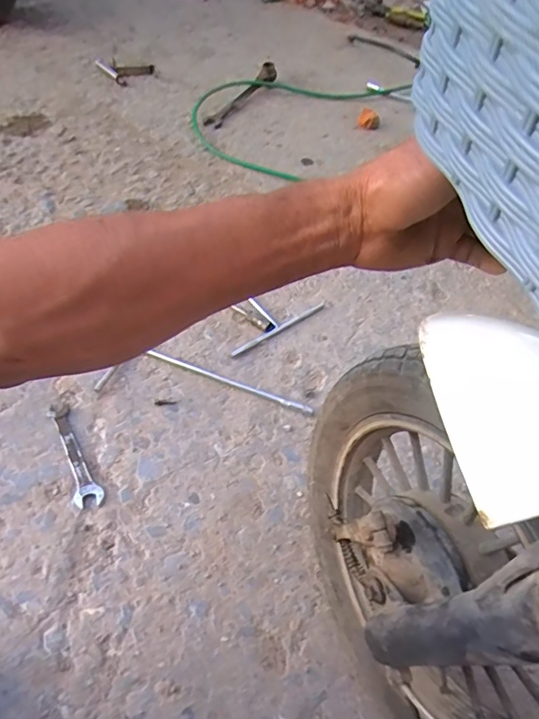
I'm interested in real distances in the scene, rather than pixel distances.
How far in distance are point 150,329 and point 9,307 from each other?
81mm

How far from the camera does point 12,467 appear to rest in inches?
24.67

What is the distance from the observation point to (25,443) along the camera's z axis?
0.644 meters

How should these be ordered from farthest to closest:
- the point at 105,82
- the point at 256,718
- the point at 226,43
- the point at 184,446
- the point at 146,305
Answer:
the point at 226,43, the point at 105,82, the point at 184,446, the point at 256,718, the point at 146,305

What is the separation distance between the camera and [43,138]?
102.2 centimetres

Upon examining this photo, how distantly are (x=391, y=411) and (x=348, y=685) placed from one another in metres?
0.322

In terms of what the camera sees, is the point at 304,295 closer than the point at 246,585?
No

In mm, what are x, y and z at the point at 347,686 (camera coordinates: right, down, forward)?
(83, 345, 522)

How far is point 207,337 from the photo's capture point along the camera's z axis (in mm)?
767

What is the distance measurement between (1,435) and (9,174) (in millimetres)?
559

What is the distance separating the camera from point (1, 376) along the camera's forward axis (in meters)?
0.291

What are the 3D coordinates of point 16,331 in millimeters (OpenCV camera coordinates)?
(-138, -15, 270)

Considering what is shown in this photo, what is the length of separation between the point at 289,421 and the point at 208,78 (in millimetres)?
881

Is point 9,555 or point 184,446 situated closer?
point 9,555

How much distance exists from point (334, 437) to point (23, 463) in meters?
0.405

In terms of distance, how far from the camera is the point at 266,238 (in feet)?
0.983

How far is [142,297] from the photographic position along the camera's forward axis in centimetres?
29.0

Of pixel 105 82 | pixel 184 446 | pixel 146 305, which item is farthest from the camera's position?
pixel 105 82

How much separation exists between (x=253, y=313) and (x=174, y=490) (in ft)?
0.977

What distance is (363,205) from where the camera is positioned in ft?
0.981

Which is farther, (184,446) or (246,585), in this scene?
(184,446)

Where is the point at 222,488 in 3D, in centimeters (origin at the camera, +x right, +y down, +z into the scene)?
(-6.0, 16.5, 63.4)

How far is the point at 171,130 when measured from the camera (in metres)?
1.076
